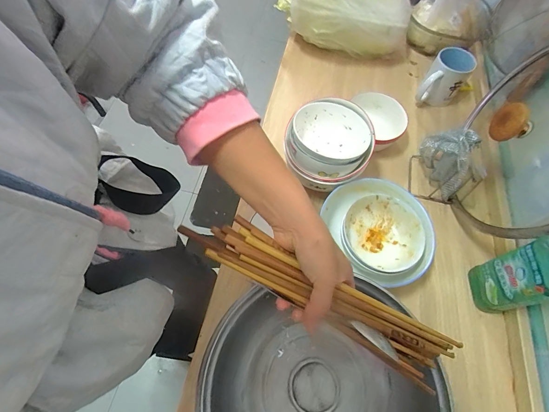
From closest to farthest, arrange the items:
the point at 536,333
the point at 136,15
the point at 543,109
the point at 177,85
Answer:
1. the point at 136,15
2. the point at 177,85
3. the point at 536,333
4. the point at 543,109

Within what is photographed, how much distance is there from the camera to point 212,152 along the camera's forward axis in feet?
0.861

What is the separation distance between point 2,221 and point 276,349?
0.364 metres

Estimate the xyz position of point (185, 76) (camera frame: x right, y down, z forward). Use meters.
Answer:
(-0.070, -0.102, 0.234)

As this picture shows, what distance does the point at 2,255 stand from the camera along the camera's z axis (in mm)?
145

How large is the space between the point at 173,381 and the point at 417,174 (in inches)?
40.44

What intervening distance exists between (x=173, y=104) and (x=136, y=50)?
43 millimetres

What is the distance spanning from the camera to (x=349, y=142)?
52.7cm

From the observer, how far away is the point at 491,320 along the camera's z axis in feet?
1.568

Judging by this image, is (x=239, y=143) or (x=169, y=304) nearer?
(x=239, y=143)

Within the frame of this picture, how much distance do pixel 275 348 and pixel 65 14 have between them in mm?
415

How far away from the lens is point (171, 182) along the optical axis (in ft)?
1.322

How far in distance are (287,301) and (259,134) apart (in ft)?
0.530

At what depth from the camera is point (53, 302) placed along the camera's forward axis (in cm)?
18.9

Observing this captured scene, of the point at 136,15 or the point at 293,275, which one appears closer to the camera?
the point at 136,15

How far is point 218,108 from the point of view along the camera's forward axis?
0.246 m

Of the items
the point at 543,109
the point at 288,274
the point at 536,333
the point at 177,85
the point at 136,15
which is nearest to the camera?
the point at 136,15

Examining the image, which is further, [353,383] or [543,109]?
[543,109]

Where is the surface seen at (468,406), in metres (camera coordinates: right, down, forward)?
(0.292, 0.302, 0.449)

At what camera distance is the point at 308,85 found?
722mm

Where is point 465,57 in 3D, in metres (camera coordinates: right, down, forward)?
(0.402, -0.312, 0.627)

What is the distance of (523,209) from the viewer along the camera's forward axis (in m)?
0.511

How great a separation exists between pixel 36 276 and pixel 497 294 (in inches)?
21.47
